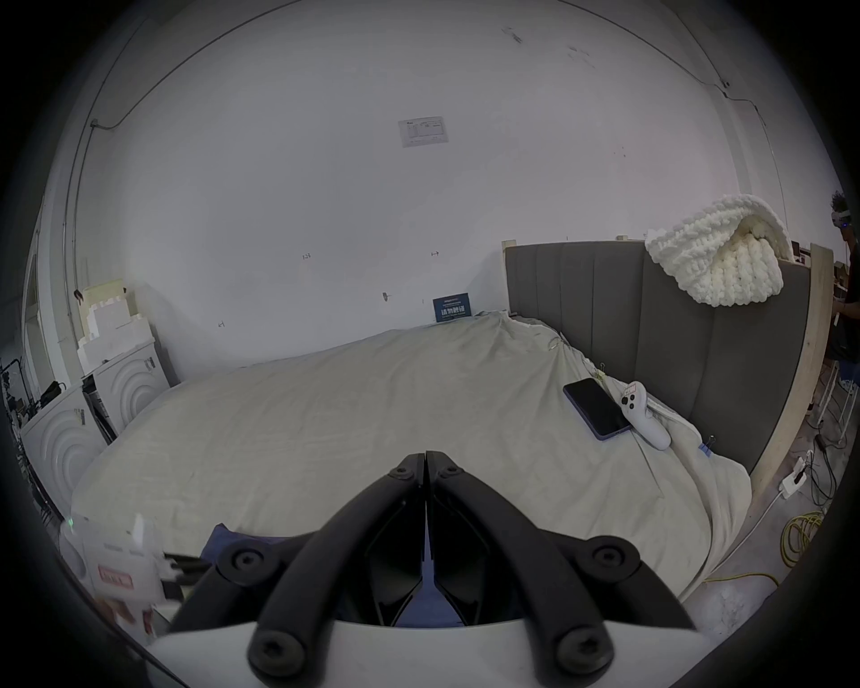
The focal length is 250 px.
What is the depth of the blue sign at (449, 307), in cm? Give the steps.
Real span ≈ 17.4 cm
Edges: (435, 311), (469, 304)
Apparent span = √((469 - 435)² + (311 - 304)²) = 35 px
Distance from the camera = focal length · real span / apparent span = 250 · 17.4 / 35 = 124.3 cm
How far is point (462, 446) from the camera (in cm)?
42.2
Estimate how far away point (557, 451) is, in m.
0.36
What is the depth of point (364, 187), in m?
1.01
